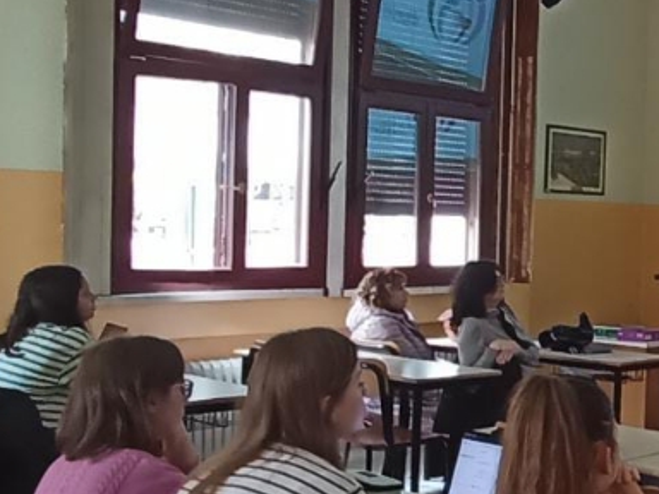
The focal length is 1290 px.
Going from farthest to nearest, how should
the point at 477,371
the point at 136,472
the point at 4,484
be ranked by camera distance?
the point at 477,371 → the point at 4,484 → the point at 136,472

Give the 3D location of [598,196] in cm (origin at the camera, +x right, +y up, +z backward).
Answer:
(193, 36, -913)

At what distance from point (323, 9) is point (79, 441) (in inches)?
186

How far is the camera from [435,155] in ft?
26.1

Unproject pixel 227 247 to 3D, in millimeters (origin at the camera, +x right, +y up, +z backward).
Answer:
(-511, -3, -6929)

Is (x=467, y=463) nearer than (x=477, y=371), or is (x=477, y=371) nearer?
(x=467, y=463)

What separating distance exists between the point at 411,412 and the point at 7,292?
183 cm

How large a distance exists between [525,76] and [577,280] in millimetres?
1595

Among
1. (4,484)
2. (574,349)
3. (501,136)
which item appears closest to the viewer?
(4,484)

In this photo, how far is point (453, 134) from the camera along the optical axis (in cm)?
807

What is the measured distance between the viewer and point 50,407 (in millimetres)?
4617

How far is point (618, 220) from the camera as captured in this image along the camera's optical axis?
933 centimetres

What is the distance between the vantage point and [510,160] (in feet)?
27.3

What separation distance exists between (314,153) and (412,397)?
1964mm

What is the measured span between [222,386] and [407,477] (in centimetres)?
128

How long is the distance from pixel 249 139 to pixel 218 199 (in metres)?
0.36

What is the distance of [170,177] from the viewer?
6.72 m

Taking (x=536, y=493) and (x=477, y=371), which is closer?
(x=536, y=493)

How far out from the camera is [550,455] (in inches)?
84.5

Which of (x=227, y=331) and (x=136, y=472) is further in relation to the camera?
(x=227, y=331)

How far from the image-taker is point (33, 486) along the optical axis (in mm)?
4393

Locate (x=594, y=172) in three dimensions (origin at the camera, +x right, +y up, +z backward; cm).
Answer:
(190, 54, -909)

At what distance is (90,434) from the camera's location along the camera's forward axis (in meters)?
2.76
